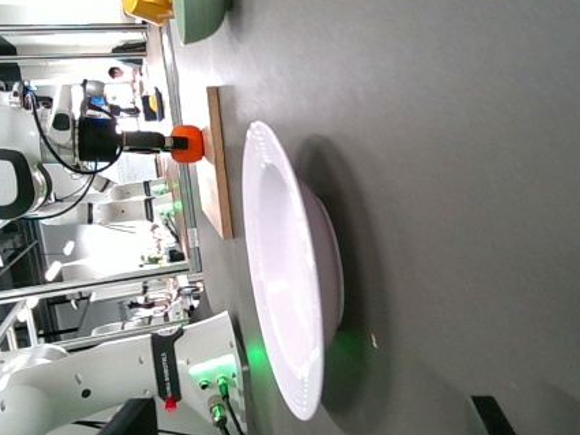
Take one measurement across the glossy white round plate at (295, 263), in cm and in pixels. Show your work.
True span: about 16.9 cm
Edges: (278, 139), (315, 409)
Span in the image = sqrt((315 - 278)^2 + (409 - 139)^2) = 273 px
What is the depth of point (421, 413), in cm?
26.8
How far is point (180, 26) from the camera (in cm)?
61.2
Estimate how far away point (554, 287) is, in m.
0.17
